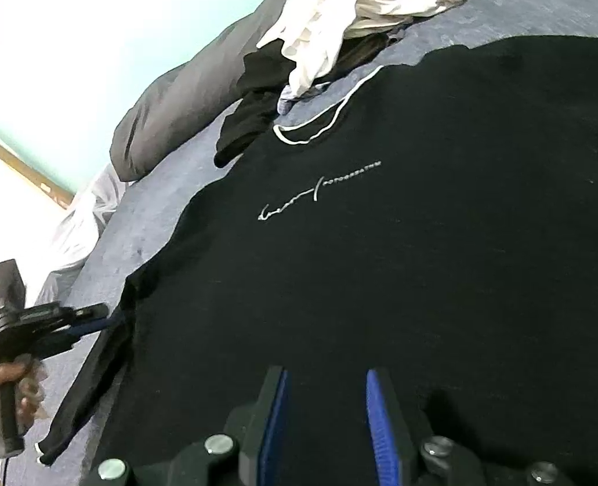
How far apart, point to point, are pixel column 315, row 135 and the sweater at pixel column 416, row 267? about 23.9 cm
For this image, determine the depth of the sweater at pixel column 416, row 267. about 17.0 cm
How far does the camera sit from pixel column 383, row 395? about 9.5 cm
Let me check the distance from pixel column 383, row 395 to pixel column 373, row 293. about 8.9 cm
